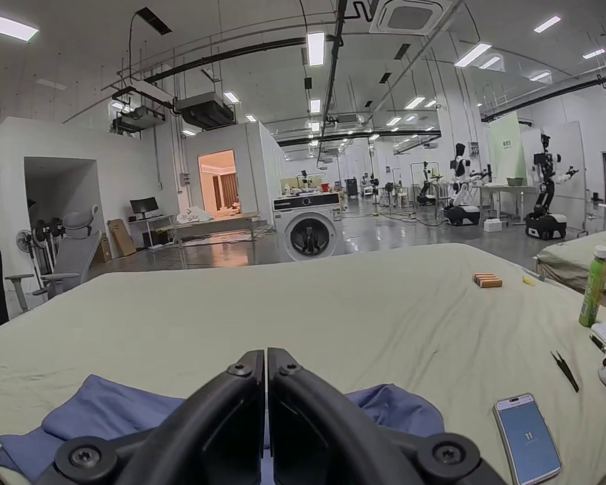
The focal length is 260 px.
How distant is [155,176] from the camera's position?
20.332 ft

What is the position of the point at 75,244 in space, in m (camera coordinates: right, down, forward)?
(-1.601, 0.021, 1.321)

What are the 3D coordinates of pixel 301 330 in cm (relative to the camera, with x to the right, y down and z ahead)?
(-0.1, 20.5, 57.2)

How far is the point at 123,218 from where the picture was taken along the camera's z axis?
16.652 feet

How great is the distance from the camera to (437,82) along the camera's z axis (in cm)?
575.1

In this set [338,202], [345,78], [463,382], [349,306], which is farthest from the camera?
[345,78]

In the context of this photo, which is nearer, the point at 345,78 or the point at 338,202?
the point at 338,202

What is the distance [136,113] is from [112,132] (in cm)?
95.4

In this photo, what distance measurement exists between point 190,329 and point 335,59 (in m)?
5.722

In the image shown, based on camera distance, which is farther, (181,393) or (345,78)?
(345,78)

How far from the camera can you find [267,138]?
7.458m

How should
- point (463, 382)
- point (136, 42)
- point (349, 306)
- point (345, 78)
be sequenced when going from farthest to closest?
point (345, 78) > point (136, 42) > point (349, 306) > point (463, 382)

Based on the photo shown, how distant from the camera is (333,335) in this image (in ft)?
1.773

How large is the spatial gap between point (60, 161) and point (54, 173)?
85.5 centimetres

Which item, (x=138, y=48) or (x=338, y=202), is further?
(x=138, y=48)

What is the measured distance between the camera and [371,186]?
26.270ft

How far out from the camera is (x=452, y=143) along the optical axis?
5.960 meters

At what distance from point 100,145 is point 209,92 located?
9.495ft

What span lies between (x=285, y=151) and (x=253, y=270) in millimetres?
8131

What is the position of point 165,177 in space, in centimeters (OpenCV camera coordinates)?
(-374.8, -181.4, 620.3)

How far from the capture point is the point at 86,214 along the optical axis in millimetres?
1349

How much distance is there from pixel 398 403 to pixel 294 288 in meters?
0.567

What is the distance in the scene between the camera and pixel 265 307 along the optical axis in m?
0.714
